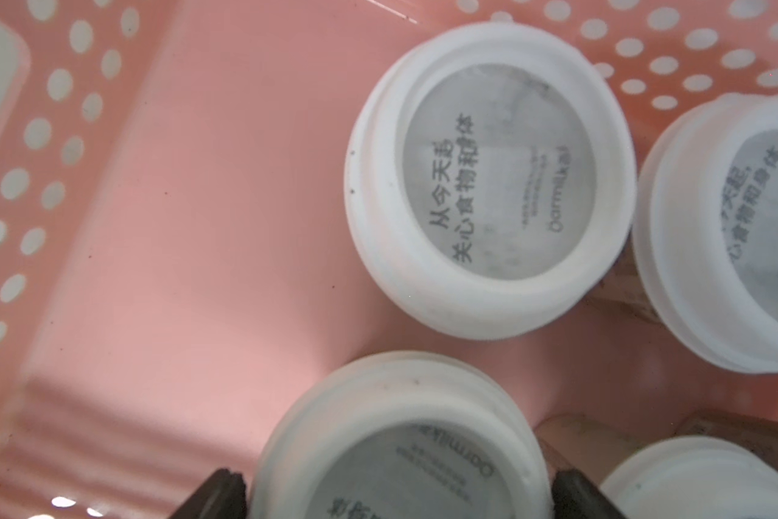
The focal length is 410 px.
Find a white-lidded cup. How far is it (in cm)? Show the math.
Pixel: (489, 161)
Edges: (421, 44), (557, 316)
Size in the image = sqrt((557 - 421)^2 + (316 - 44)^2) = 304 px
Actual size: about 6.6 cm
Depth = focal length * actual size / size in the image = 410 * 6.6 / 304 = 8.9 cm
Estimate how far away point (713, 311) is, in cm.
10.1
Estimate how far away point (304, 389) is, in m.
0.161
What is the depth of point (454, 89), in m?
0.097
